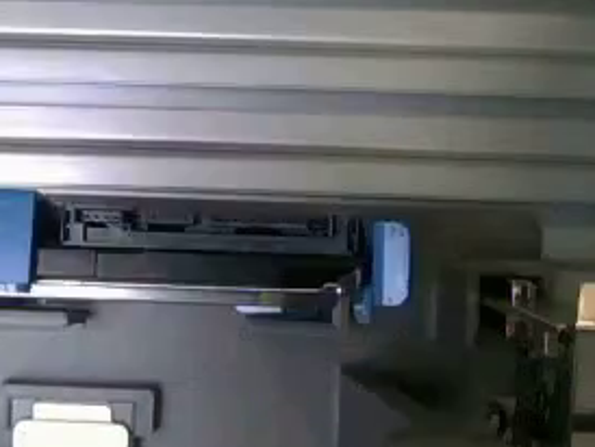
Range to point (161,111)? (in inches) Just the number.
12.9
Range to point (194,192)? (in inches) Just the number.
12.9
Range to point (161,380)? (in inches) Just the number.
12.4
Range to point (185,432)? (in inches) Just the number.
12.4
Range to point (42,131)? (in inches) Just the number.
12.7
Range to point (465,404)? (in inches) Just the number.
12.8
